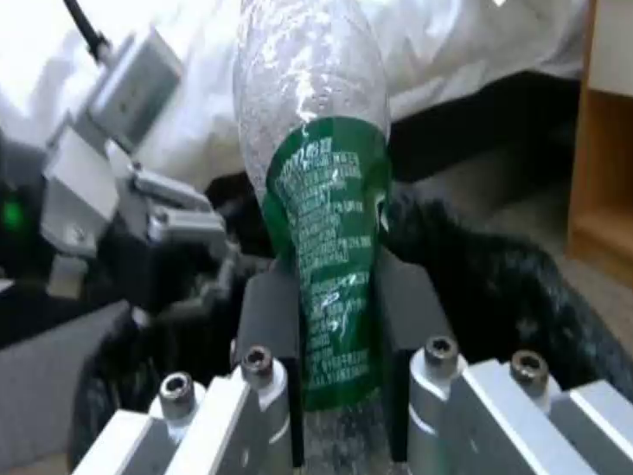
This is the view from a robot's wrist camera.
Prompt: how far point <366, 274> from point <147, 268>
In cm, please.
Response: Roughly 11.8 centimeters in a straight line.

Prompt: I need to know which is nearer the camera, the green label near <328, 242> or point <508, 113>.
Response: The green label near <328, 242>, it seems.

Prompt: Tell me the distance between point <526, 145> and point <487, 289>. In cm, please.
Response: The distance is about 99.8 centimeters.

